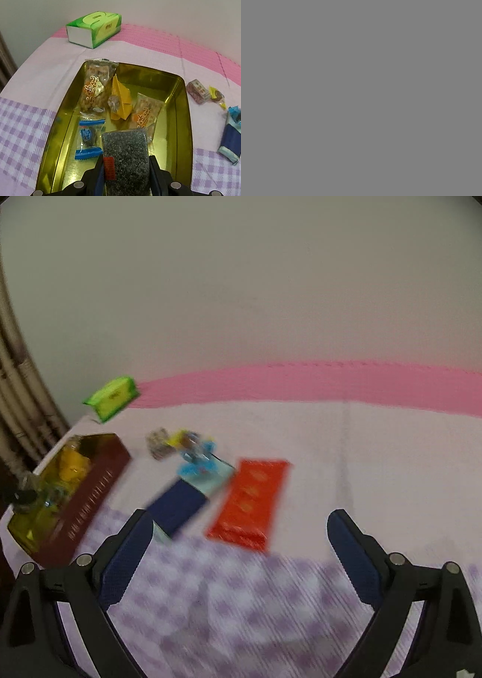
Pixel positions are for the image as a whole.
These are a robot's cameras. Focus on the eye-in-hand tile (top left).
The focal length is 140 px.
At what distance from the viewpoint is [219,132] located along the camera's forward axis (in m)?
0.22

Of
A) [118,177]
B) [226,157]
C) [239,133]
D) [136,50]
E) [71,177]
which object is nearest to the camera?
[118,177]

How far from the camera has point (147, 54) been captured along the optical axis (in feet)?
1.11

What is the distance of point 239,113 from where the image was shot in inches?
8.17

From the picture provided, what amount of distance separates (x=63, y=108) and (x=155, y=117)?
135 millimetres

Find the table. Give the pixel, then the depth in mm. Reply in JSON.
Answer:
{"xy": [20, 96], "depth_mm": 242}

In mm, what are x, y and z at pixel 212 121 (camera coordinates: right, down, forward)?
(183, 39, 230)

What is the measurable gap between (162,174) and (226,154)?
0.642ft

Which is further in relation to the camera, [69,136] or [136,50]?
[136,50]

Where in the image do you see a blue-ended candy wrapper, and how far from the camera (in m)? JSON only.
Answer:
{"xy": [88, 136], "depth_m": 0.178}

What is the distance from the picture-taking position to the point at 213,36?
1.244 feet

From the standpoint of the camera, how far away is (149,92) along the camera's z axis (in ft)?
0.84

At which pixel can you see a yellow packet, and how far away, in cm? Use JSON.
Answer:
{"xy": [121, 100], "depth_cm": 19.5}

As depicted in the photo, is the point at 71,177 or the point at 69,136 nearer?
the point at 71,177

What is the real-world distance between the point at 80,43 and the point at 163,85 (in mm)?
247

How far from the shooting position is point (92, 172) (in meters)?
0.08

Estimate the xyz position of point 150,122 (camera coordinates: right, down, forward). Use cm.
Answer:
(4.5, 3.6, 19.9)

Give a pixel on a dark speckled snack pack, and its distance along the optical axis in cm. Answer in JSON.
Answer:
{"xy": [126, 163], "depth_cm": 9.4}

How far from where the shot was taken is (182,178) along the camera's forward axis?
14.0 cm

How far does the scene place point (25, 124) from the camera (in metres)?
0.20

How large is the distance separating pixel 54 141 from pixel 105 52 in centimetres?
24.6

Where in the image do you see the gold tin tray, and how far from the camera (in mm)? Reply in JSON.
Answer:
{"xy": [182, 128], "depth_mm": 187}
